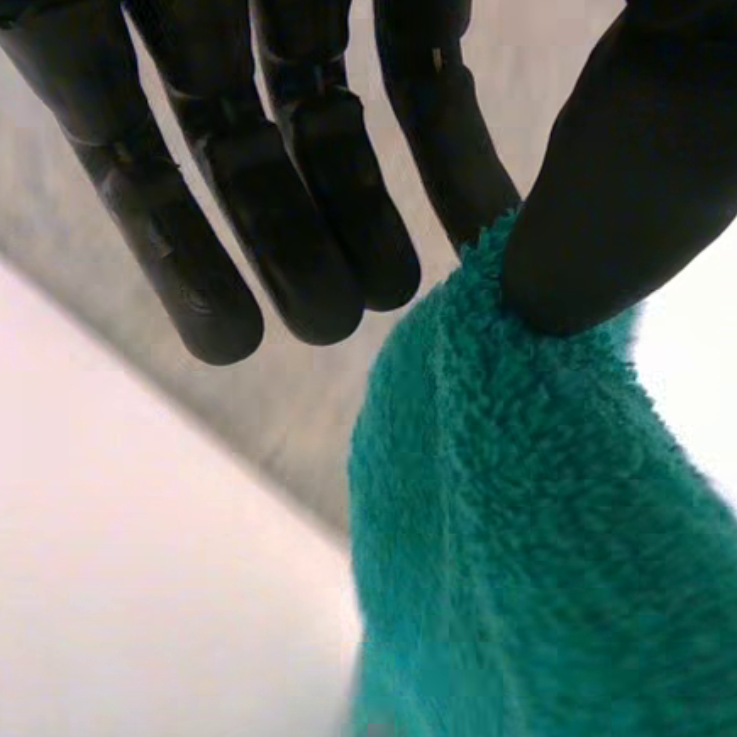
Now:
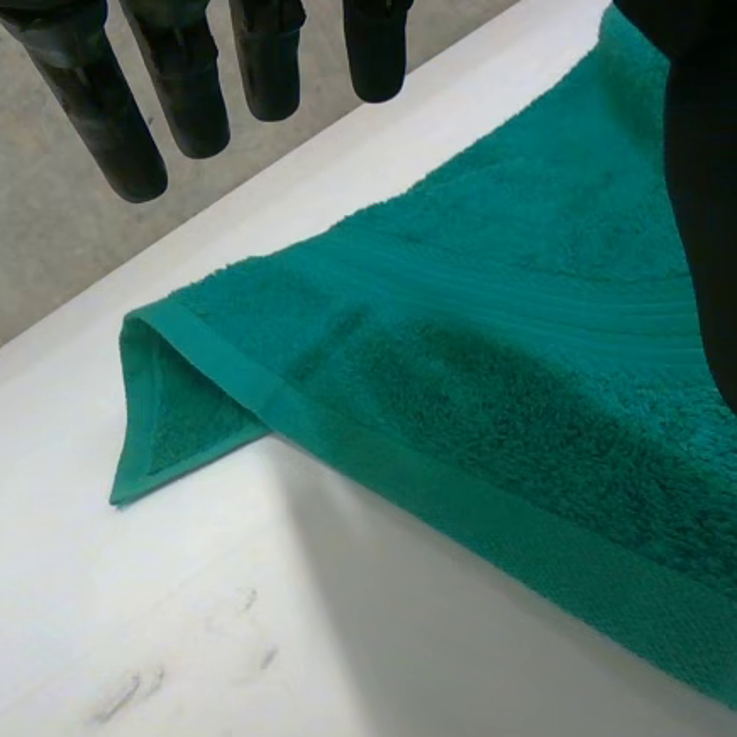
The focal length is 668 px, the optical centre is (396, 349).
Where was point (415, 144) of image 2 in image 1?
out of view
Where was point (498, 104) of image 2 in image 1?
out of view
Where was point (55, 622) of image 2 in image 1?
out of view
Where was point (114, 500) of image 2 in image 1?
out of view
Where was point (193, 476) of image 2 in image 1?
out of view
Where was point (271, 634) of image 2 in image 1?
out of view
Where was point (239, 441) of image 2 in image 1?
out of view
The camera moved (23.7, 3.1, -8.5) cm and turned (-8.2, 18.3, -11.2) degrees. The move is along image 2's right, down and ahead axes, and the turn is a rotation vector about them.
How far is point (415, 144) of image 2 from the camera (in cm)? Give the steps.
Match in image 1: out of view, so can't triangulate
Estimated depth ≈ 47.1 cm
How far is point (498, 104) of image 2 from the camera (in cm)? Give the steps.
Match in image 1: out of view, so can't triangulate
Estimated depth ≈ 44.5 cm
